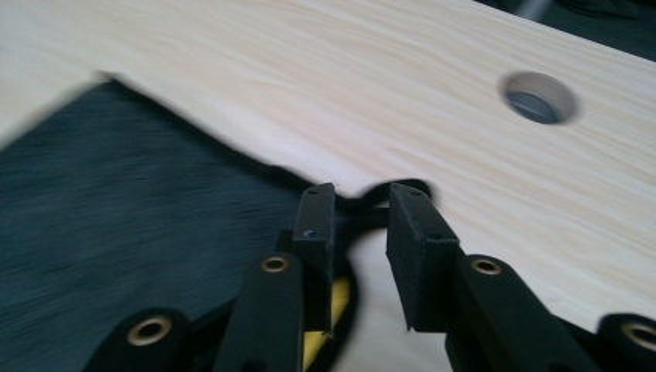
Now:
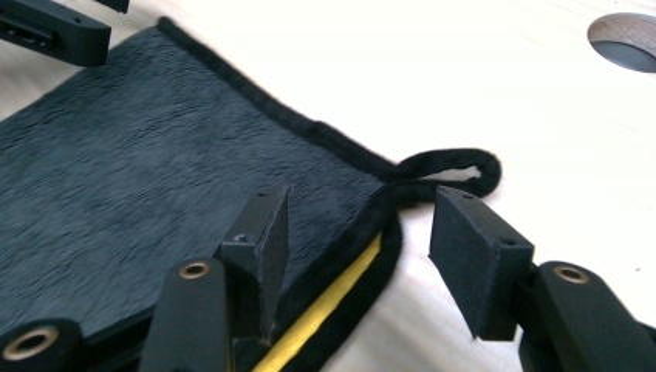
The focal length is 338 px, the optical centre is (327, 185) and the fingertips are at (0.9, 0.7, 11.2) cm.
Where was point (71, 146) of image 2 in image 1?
[20, 209]
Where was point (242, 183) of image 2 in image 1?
[211, 230]
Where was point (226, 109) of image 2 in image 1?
[186, 159]
